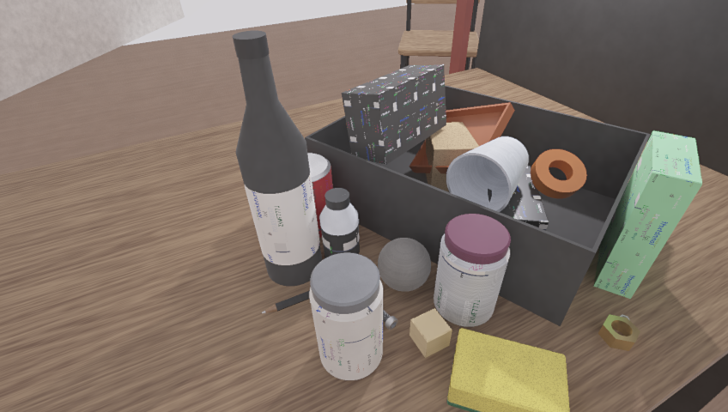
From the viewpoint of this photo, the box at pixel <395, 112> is 0.532 meters away.
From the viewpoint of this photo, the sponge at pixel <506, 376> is 0.364 meters away.
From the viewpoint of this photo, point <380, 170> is 0.506 meters away.
